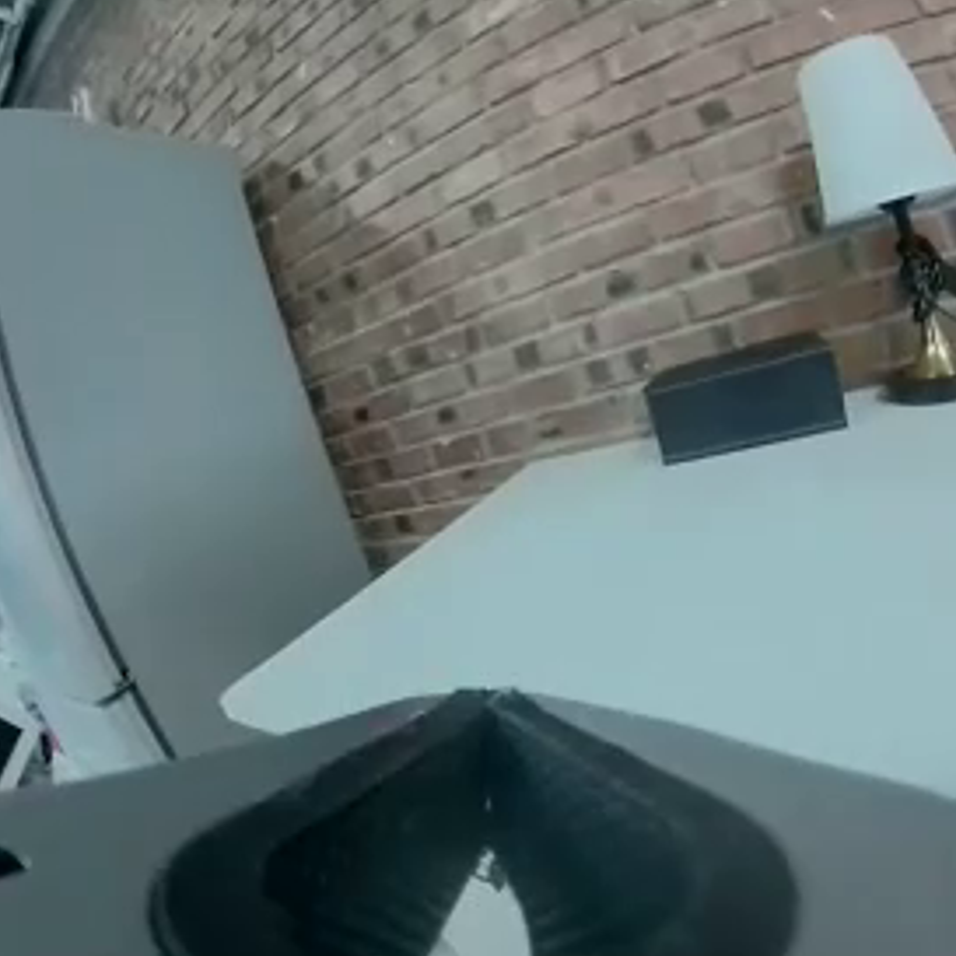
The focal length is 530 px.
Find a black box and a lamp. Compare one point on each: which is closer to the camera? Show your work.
Black box: pixel (765, 393), depth ≈ 50.9 cm
Lamp: pixel (887, 159), depth ≈ 40.2 cm
Comparison: 40.2 < 50.9
Closer: lamp
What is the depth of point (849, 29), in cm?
49.1
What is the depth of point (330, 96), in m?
0.846
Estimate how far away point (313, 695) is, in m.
0.334
